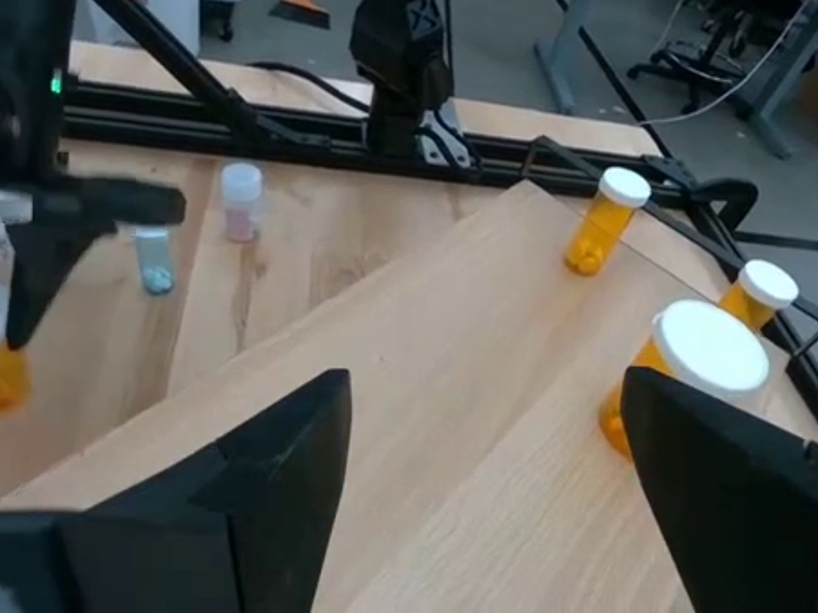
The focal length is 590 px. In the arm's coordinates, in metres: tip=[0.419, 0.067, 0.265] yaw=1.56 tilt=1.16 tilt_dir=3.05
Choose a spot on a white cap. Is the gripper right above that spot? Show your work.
White cap: pixel (710, 349)
Going straight down, the gripper lands at: (385, 610)
Error right in the picture ≈ 0.114 m
Error up in the picture ≈ 0.082 m
Picture right, in the arm's axes = (cos(yaw), sin(yaw)) = (cos(1.56), sin(1.56)) = (0.011, 1.000)
Picture up, in the arm's axes = (-sin(yaw), cos(yaw)) = (-1.000, 0.011)
Move = error right × picture right + error up × picture up = 0.114 × (0.011, 1.000) + 0.082 × (-1.000, 0.011) = (-0.081, 0.115) m
Goal = tip + move = (0.419, 0.067) + (-0.081, 0.115) = (0.338, 0.182) m
Length of the move = √((-0.081)² + 0.115²) = 0.141 m
Lined up (within 0.02 m)? 0.141 ≥ 0.02, so no
